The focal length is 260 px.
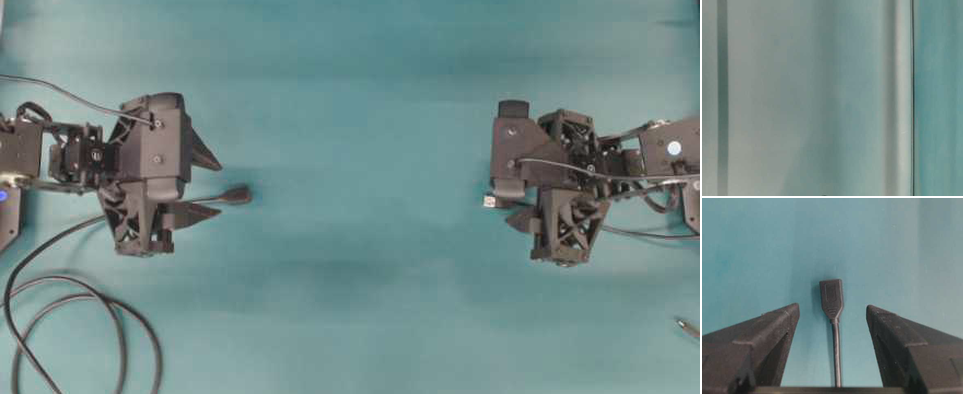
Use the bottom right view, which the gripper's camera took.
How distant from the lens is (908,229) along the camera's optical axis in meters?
0.236

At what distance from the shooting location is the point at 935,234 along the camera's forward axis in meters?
0.236

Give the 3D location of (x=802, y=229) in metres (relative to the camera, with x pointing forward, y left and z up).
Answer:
(0.236, 0.024, 0.059)

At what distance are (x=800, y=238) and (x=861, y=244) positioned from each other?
0.055 m

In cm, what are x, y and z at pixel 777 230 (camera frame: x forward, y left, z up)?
(23.6, 4.6, 5.9)

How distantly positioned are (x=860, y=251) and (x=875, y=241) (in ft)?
0.053

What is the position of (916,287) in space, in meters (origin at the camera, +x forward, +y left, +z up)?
(0.233, -0.080, 0.006)

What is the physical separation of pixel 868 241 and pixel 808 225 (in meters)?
0.057

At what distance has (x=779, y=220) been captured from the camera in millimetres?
236

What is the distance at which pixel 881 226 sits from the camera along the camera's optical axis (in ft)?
0.773

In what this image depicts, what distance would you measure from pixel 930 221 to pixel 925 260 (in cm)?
3.6

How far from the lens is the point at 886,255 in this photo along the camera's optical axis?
23.5 centimetres

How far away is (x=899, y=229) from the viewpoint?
23.6cm

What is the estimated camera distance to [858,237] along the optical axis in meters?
0.235

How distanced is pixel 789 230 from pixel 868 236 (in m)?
0.072

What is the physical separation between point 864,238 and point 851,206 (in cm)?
3.2

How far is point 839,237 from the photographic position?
0.772ft

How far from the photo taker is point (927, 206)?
9.30 inches
